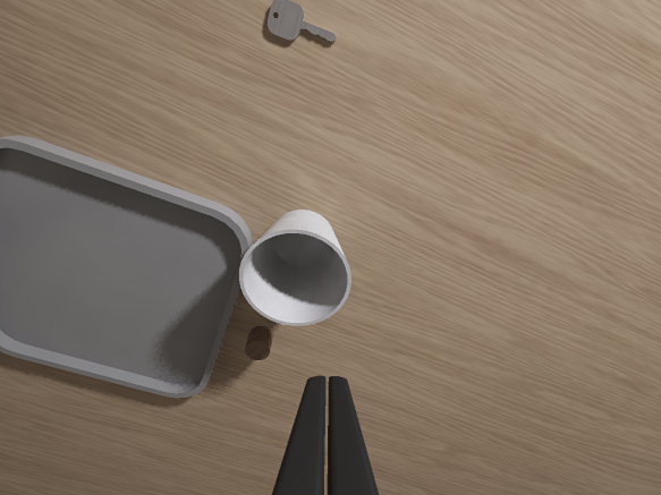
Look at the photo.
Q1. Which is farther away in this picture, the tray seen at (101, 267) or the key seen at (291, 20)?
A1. The tray

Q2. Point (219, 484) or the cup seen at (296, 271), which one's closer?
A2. The cup seen at (296, 271)

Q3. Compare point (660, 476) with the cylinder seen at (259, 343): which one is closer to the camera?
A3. The cylinder seen at (259, 343)

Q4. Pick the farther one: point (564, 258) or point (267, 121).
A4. Point (564, 258)

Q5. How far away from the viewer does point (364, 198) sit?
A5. 349 mm

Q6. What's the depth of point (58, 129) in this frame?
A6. 325 mm

